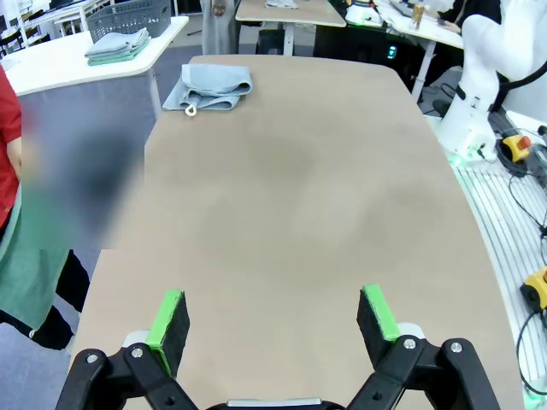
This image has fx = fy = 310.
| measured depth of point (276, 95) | 670 millimetres |
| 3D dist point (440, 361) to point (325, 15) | 1734 millimetres |
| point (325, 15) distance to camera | 1413 millimetres |
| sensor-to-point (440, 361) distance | 87 millimetres |
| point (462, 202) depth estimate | 488 millimetres |
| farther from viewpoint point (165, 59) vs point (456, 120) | point (165, 59) |
